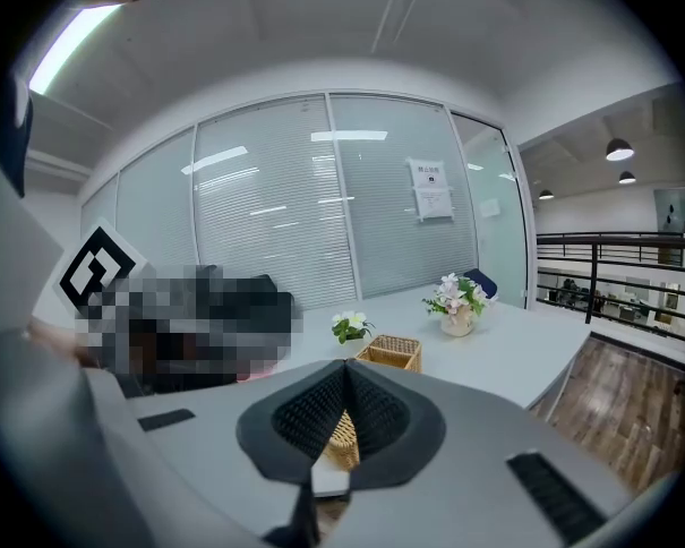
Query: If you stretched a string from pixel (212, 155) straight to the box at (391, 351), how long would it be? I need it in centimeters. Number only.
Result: 164.3
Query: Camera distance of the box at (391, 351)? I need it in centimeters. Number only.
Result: 37.3
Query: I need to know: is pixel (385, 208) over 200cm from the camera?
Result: no
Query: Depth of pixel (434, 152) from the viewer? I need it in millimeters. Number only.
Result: 1131
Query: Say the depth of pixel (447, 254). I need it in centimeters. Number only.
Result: 121.5
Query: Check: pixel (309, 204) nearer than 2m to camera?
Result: yes
